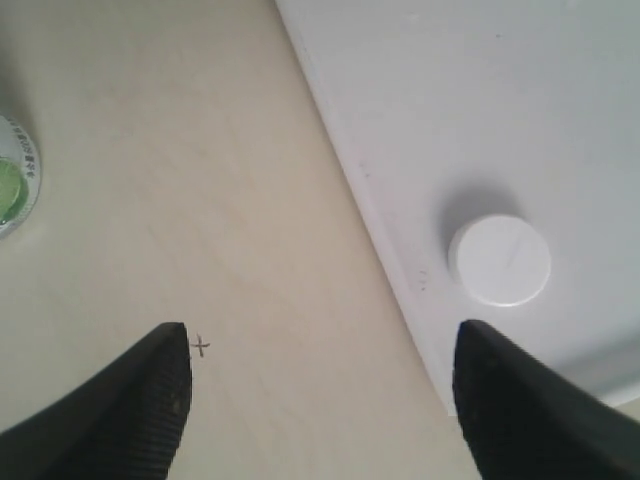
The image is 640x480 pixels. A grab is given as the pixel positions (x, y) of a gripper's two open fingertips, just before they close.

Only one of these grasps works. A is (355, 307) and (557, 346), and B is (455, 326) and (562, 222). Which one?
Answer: B

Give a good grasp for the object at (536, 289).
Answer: [[483, 192], [508, 331]]

